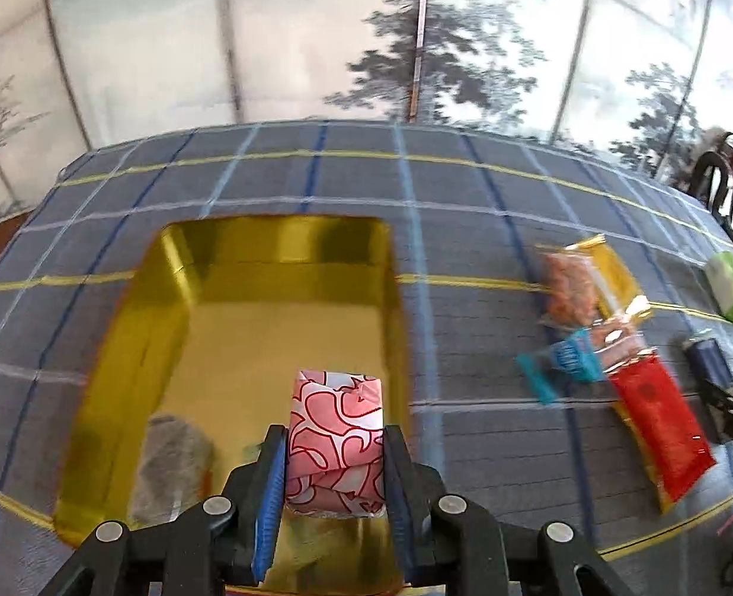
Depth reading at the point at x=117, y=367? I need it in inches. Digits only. 7.2
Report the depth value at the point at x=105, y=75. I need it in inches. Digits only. 26.9
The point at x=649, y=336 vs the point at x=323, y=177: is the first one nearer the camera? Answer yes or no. Yes.
